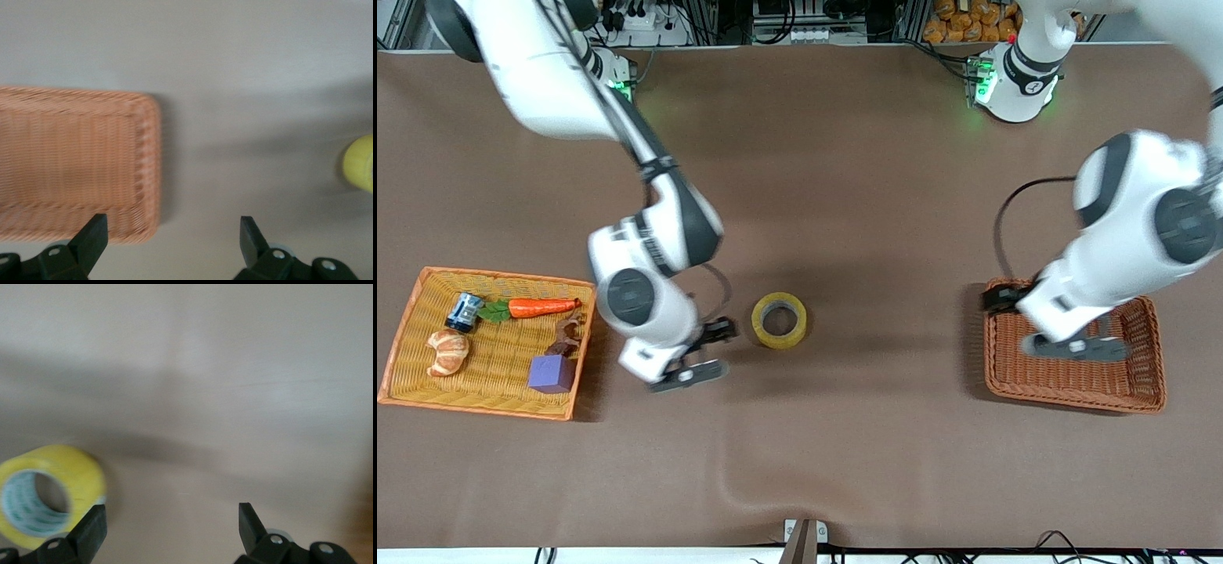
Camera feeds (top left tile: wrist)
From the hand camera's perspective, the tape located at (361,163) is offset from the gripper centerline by 6 millimeters up.
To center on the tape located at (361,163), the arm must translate right.
